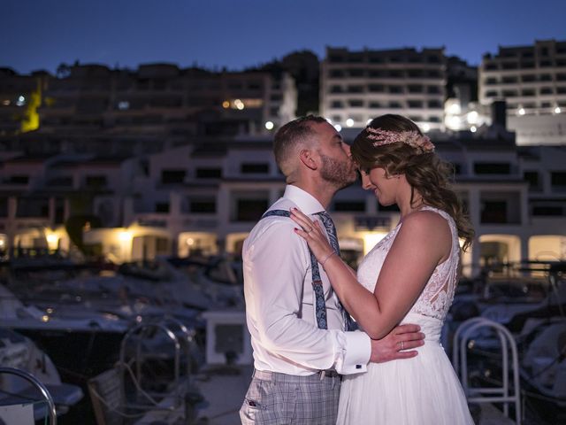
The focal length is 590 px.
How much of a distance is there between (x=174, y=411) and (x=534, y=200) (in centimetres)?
3502

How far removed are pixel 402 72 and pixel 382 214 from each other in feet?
127

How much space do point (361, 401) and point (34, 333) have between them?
9.20 m

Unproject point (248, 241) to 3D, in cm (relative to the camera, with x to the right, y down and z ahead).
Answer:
(-15, 13, 264)

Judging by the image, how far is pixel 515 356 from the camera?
16.4 ft

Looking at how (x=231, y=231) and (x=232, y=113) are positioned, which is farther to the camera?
(x=232, y=113)

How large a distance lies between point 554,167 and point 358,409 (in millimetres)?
40307

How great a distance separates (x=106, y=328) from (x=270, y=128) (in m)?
45.5

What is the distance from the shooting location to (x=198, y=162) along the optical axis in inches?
1591

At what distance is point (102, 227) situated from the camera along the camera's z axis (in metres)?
39.1

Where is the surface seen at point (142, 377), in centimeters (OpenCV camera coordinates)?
(-245, 288, 1024)

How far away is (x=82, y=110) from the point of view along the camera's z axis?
6694 centimetres

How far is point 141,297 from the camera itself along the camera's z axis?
15250 mm

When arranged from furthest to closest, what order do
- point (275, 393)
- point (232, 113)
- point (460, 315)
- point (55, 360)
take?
1. point (232, 113)
2. point (460, 315)
3. point (55, 360)
4. point (275, 393)

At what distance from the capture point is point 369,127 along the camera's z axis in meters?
2.74

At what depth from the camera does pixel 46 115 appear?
220ft

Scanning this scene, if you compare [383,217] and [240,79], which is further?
[240,79]

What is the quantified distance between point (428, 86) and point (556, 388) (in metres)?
64.2

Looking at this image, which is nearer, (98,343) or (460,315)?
(98,343)

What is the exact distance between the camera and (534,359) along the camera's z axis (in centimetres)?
861

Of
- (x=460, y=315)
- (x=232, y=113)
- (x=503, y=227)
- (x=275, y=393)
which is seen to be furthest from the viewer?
(x=232, y=113)

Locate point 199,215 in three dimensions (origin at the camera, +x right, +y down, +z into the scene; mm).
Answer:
(-5297, 196, 37188)

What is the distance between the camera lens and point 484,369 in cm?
1056
